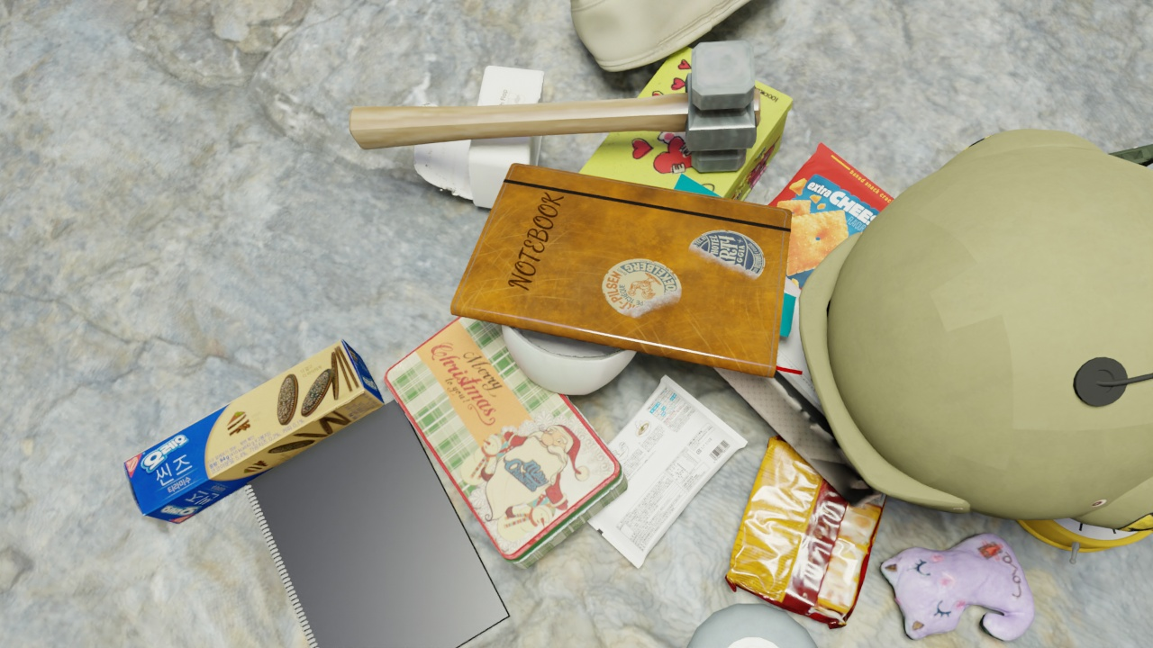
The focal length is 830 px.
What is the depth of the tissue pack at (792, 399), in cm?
64.2
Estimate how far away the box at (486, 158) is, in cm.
75.4
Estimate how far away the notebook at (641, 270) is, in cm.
63.4
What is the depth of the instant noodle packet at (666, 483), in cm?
67.0
